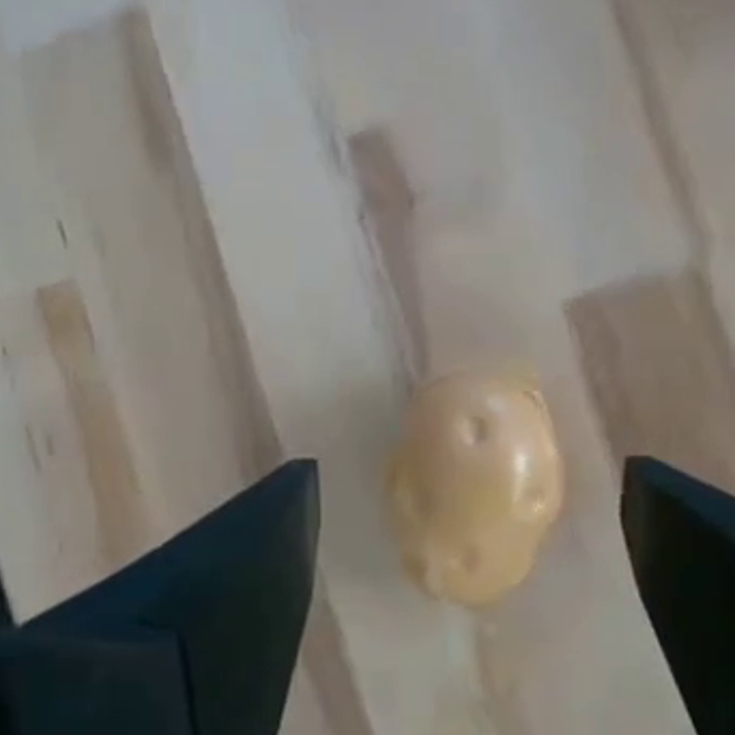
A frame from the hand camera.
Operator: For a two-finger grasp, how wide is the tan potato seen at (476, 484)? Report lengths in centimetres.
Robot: 4.3
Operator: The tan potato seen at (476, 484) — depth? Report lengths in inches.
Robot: 6.5
